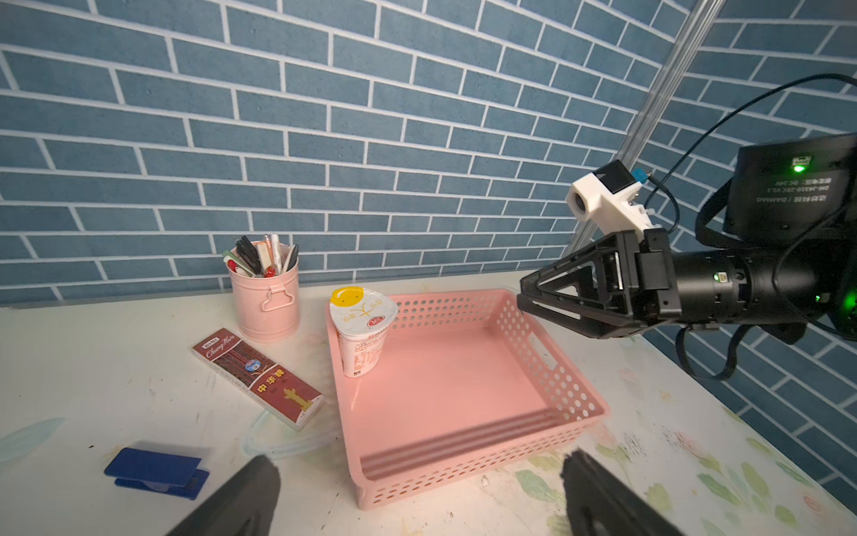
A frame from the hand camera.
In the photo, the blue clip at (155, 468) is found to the left of the gripper.
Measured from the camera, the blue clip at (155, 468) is 29.1cm away.
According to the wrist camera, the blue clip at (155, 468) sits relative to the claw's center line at 19.0cm down.
